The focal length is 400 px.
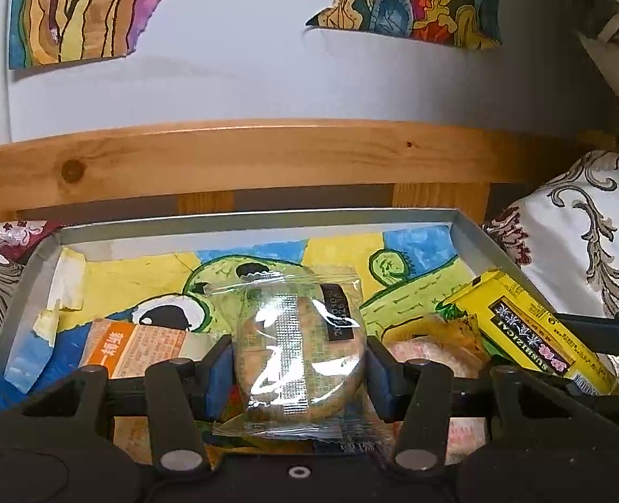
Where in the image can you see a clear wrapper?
(300, 351)

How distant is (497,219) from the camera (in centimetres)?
34.1

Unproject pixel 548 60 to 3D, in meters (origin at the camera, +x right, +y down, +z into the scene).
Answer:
(0.316, -0.250, 0.414)

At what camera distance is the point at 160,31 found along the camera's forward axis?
0.299 m

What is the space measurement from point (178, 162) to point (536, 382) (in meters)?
0.277

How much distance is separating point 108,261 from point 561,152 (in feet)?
1.593

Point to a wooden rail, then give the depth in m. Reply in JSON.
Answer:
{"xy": [241, 159], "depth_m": 0.303}

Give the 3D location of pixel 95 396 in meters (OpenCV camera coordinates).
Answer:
(-0.047, 0.032, 0.075)

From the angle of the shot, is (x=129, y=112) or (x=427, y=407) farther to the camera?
(x=129, y=112)

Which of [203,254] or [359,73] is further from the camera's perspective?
[359,73]

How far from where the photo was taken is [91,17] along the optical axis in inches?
10.70

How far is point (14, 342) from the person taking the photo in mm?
190

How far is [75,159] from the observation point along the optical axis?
0.263 metres

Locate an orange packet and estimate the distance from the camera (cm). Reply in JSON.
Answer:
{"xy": [140, 343], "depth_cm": 17.0}

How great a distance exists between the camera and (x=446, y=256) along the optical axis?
13.10 inches

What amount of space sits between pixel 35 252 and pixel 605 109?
72.1 cm

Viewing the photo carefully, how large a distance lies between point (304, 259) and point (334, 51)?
0.672 ft

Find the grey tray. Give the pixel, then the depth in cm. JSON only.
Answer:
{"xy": [241, 223], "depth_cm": 30.8}

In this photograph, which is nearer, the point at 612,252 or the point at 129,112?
the point at 612,252

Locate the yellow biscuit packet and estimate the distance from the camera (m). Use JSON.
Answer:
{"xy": [530, 335], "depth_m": 0.168}

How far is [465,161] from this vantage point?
36.1 cm

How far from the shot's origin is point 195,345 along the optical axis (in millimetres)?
181
